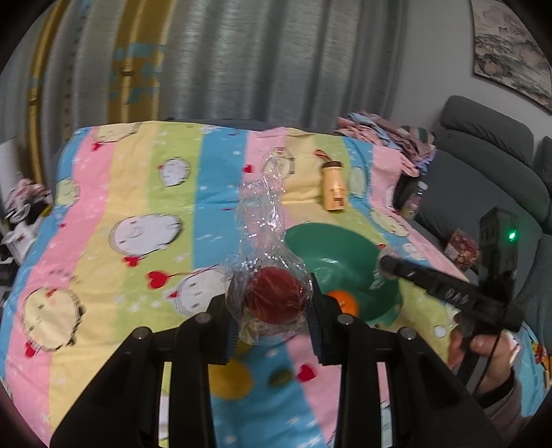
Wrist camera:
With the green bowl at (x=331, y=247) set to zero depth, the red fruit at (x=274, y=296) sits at -288 millimeters.
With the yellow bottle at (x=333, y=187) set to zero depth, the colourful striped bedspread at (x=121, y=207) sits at -138 millimeters.
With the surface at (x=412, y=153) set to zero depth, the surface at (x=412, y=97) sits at 350 millimeters.
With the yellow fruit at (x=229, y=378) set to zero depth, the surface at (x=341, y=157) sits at 447 millimeters.
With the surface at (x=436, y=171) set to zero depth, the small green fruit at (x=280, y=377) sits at -466 millimeters.
